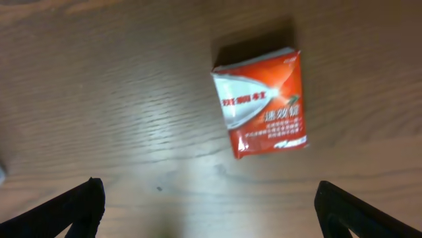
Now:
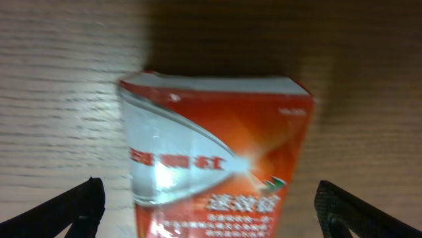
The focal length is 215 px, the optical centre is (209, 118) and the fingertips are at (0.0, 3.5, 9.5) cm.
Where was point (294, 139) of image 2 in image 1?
[294, 72]
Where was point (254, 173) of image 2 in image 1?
[281, 95]
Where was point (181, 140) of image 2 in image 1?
[244, 88]
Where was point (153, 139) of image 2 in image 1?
[232, 91]
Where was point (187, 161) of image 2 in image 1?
[249, 97]
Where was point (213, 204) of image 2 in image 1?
[266, 118]
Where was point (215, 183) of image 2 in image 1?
[265, 105]
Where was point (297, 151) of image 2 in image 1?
[298, 78]
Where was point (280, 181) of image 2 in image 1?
[295, 96]
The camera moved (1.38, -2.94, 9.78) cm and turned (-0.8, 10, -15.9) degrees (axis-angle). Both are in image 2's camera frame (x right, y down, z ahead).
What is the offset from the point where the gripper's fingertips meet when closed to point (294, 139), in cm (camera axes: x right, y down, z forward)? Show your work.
Same point in image 1: (294, 72)
Lens distortion: small
Corrected for the turn = (294, 72) rotated by (0.8, -10, 15.9) degrees = (263, 90)
Parallax in y = 90 - 139 = -49 px
Pixels from centre = 90 - 118 = -28 px
Depth = (focal length × move down - pixels from centre × move ahead) / parallax = (215 × (-2.94) - (-28) × 9.78) / (-49) = (-632.1 - (-273.84)) / (-49) = -358.26 / (-49) = 7.3 cm
Right of the camera = (x - centre x) × depth / focal length = (294 - 209) × 7.3 / 215 = 2.9 cm
Down from the camera = (y - centre y) × depth / focal length = (139 - 118) × 7.3 / 215 = 0.7 cm
Offset = (right, down, depth) - fingertips = (2.9, 0.7, 7.3) - (0.0, 3.5, 9.5) = (2.9, -2.8, -2.2) cm
Between the fingers? no
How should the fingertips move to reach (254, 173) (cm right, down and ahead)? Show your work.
Same point in image 1: (281, 95)
Lens distortion: small
Corrected for the turn = (281, 95) rotated by (0.8, -10, 15.9) degrees = (245, 108)
Parallax in y = 108 - 173 = -65 px
Pixels from centre = 108 - 118 = -10 px
Depth = (focal length × move down - pixels from centre × move ahead) / parallax = (215 × (-2.94) - (-10) × 9.78) / (-65) = (-632.1 - (-97.8)) / (-65) = -534.3 / (-65) = 8.2 cm
Right of the camera = (x - centre x) × depth / focal length = (254 - 209) × 8.2 / 215 = 1.7 cm
Down from the camera = (y - centre y) × depth / focal length = (173 - 118) × 8.2 / 215 = 2.1 cm
Offset = (right, down, depth) - fingertips = (1.7, 2.1, 8.2) - (0.0, 3.5, 9.5) = (1.7, -1.4, -1.3) cm
Between the fingers? maybe
